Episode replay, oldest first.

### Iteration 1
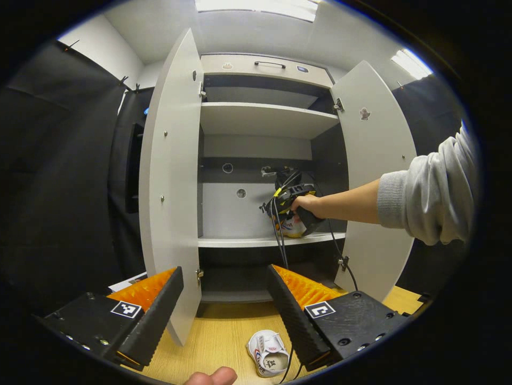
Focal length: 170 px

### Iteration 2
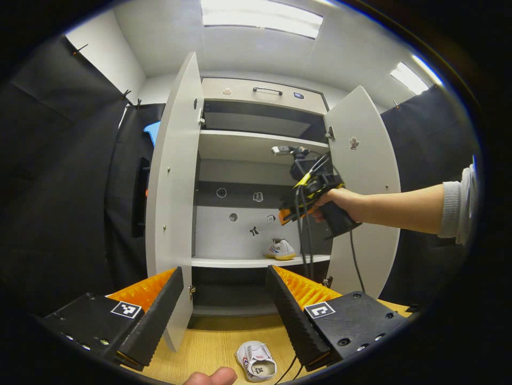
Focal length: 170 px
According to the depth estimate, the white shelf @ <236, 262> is 456 millimetres from the camera.
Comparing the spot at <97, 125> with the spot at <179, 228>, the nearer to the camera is the spot at <179, 228>.
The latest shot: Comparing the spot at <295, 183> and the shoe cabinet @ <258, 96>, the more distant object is the spot at <295, 183>.
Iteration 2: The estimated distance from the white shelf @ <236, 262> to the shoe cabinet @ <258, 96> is 626 millimetres.
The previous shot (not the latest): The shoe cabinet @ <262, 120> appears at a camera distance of 542 millimetres.
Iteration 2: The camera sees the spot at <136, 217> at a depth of 196 millimetres.
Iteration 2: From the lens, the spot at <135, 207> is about 195 millimetres away.
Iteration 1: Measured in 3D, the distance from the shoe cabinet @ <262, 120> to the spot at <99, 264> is 1020 millimetres.
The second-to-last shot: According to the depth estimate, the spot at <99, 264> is 481 millimetres from the camera.
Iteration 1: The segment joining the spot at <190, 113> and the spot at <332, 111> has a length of 488 millimetres.
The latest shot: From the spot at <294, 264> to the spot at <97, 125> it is 1125 millimetres.
